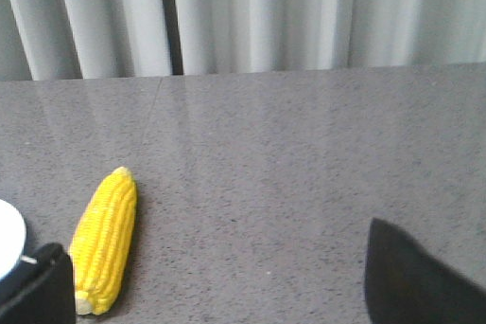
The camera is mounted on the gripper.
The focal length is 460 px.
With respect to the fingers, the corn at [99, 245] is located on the left.
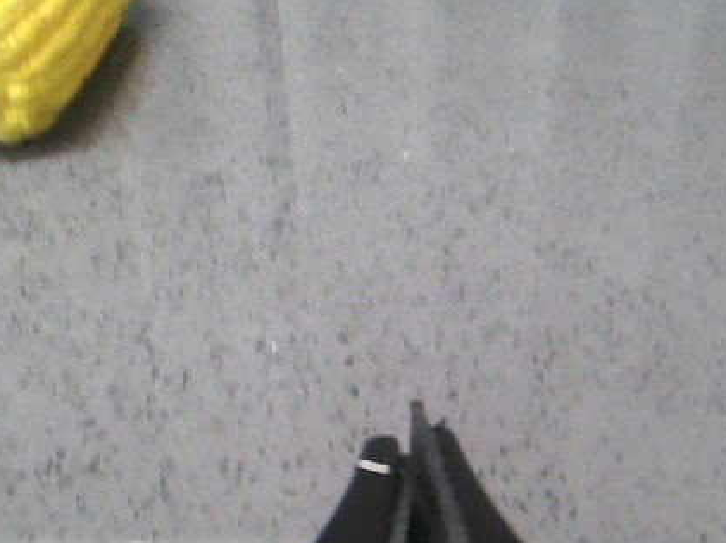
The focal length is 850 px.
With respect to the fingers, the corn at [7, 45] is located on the left.
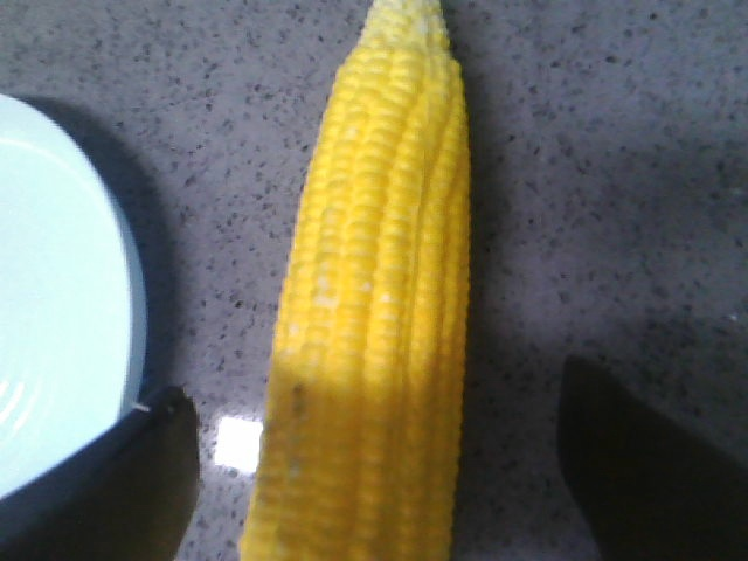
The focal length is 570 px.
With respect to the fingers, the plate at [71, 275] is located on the left.
